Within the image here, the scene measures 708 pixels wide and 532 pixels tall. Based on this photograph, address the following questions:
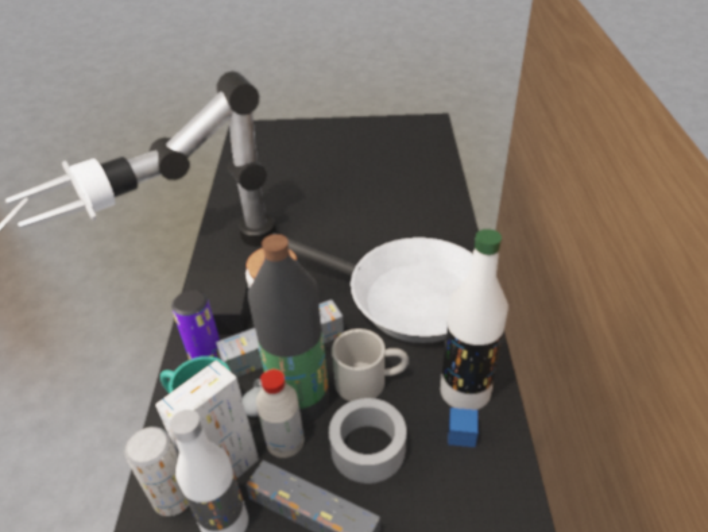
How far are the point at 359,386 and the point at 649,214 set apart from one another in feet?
1.571

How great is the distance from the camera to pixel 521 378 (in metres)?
1.576

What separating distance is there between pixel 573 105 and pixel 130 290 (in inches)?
68.10

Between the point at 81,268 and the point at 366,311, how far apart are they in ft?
5.732

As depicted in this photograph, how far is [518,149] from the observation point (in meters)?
1.545

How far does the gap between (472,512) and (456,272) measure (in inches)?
17.79

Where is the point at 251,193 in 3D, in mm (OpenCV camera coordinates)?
(-190, -134, 1123)

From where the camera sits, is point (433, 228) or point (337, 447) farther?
point (433, 228)

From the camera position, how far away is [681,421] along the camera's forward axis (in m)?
0.772

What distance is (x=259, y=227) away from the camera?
117.7 cm

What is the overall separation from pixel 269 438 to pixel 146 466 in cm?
17.5

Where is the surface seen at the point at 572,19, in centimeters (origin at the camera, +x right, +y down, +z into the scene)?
(40.7, -45.8, 113.7)

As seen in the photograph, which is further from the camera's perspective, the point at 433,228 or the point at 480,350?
the point at 433,228

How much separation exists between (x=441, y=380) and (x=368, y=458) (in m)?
0.183

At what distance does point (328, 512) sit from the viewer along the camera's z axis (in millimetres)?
742

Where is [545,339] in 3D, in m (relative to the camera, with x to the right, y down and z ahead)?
(0.431, 0.166, 1.354)

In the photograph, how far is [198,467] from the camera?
25.58 inches

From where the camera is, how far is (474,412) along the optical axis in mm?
844

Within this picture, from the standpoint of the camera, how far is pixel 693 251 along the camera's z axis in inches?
29.01

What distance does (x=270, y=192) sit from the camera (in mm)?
1328
